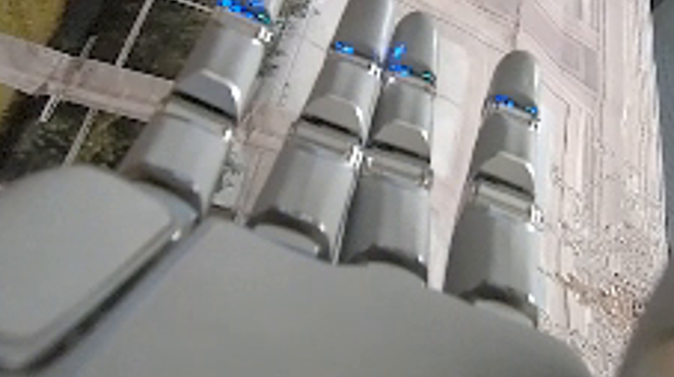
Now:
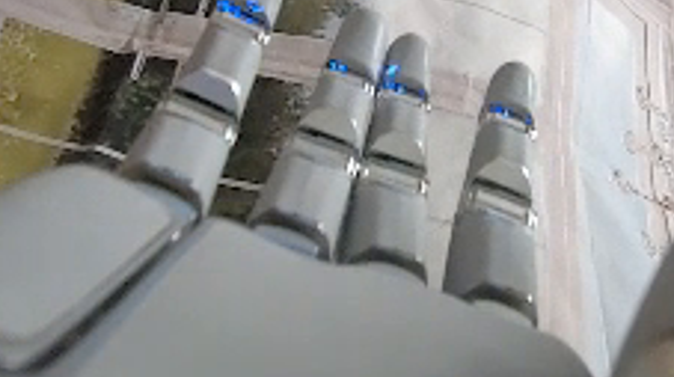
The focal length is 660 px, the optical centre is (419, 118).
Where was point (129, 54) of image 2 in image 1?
[42, 97]
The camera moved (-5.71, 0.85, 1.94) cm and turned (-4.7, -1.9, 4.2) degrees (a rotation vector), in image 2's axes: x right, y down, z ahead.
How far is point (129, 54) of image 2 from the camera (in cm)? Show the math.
Same point in image 1: (42, 97)
Lens distortion: small
Without the rotation = (42, 97) rotated by (4.7, 1.9, -4.2) degrees = (66, 70)
Shift in x = 66 - 129 = -63 px
Pixels from centre = 66 - 419 = -353 px
Depth = (focal length · move right - pixels from centre · move ahead) / shift = (660 · (-5.71) - (-353) · 1.94) / (-63) = (-3768.6 - (-684.82)) / (-63) = -3083.78 / (-63) = 48.9 cm
